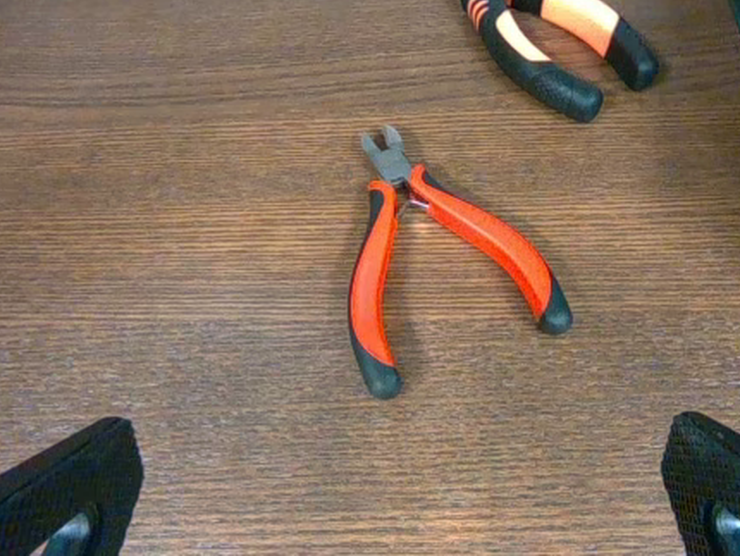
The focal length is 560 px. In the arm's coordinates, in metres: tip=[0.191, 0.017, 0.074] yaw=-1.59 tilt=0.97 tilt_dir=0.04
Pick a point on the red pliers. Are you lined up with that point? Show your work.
Red pliers: at (479, 228)
Going straight down, the gripper lands at: (424, 495)
Gap right in the image ~ 0.020 m
Gap up in the image ~ 0.088 m
Image right, in the arm's axes = (cos(yaw), sin(yaw)) = (cos(-1.59), sin(-1.59)) = (-0.019, -1.000)
Image up, in the arm's axes = (-sin(yaw), cos(yaw)) = (1.000, -0.019)
Move = gap right * image right + gap up * image up = 0.020 * (-0.019, -1.000) + 0.088 * (1.000, -0.019) = (0.088, -0.022) m
Target = tip + move = (0.191, 0.017) + (0.088, -0.022) = (0.279, -0.005) m
Length of the move = sqrt(0.088**2 + (-0.022)**2) = 0.091 m
Lined up (within 0.02 m)? 0.091 >= 0.02, so no
